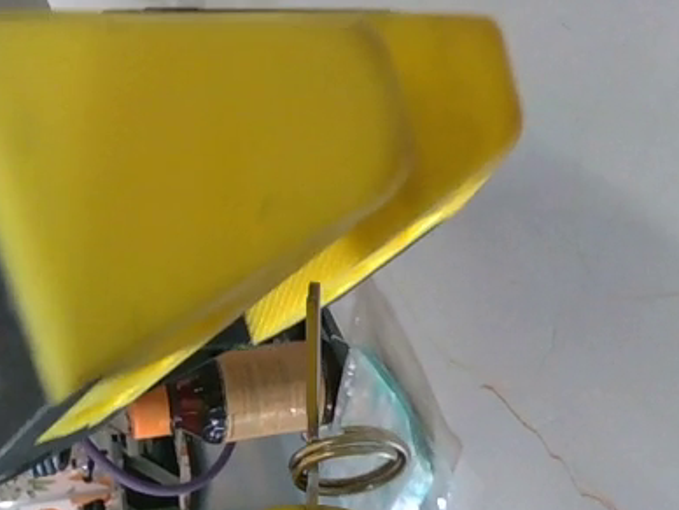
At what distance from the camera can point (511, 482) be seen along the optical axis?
20.1cm

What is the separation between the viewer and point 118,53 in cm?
5.8

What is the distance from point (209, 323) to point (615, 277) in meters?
0.122

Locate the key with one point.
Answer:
(312,381)

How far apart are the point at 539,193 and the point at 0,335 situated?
0.502 ft

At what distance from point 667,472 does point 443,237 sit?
0.351ft

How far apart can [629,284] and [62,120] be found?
0.135 metres

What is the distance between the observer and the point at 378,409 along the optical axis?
0.275 meters

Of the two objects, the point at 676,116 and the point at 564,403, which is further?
the point at 564,403

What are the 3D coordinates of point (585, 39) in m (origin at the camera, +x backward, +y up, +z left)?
(-0.167, 0.050, -0.058)

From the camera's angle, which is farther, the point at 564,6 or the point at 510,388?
the point at 510,388

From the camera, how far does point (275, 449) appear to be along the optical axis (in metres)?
0.460

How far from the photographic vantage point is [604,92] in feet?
0.532

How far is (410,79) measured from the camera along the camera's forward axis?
0.222 ft

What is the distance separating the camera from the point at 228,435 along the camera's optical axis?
12.45 inches

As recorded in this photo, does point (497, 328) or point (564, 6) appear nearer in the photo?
point (564, 6)

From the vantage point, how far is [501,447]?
0.676 feet

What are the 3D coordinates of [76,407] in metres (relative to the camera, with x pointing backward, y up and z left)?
(-0.063, -0.014, 0.025)
